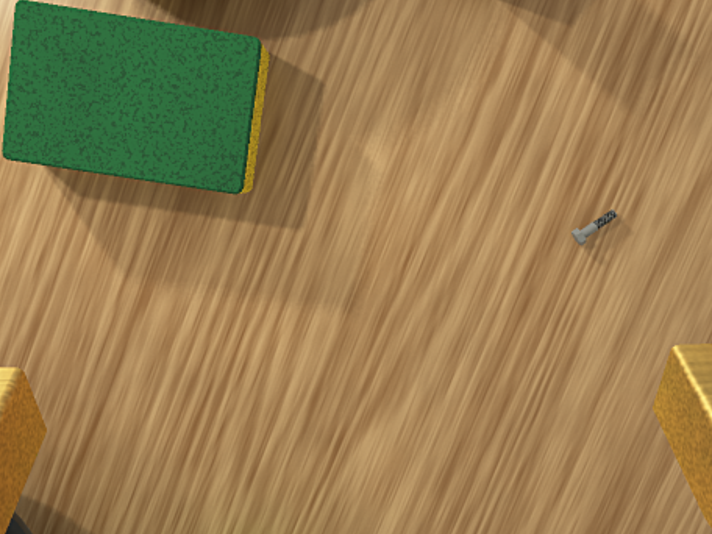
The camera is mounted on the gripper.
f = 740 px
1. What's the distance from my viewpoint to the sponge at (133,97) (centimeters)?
around 33.5 centimeters
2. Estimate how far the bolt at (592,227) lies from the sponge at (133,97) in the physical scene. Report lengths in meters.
around 0.229 meters
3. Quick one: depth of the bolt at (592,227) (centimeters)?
around 37.3 centimeters
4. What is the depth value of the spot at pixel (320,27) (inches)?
around 14.4 inches
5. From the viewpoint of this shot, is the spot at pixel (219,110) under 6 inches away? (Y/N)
N
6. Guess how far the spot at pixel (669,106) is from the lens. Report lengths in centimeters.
around 37.2 centimeters
